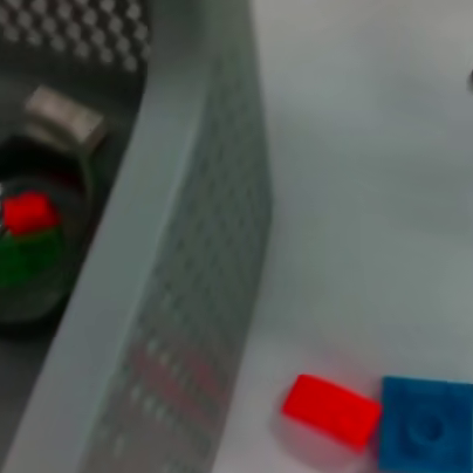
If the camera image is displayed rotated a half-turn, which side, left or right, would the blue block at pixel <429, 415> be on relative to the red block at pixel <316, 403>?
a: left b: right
a
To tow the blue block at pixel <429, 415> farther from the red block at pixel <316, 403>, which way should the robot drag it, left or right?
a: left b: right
b
